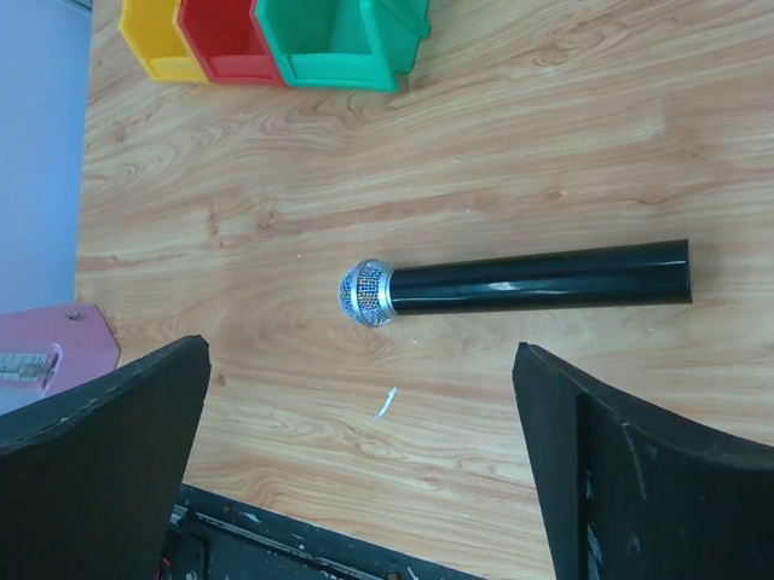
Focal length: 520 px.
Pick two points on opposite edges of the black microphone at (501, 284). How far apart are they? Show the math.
True size ≈ 22.3 cm
Endpoints: (339, 295), (689, 272)
Size in pixels = √((689 − 339)² + (295 − 272)²) = 351 px
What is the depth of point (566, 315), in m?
0.334
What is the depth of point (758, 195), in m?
0.279
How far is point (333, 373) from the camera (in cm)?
44.6
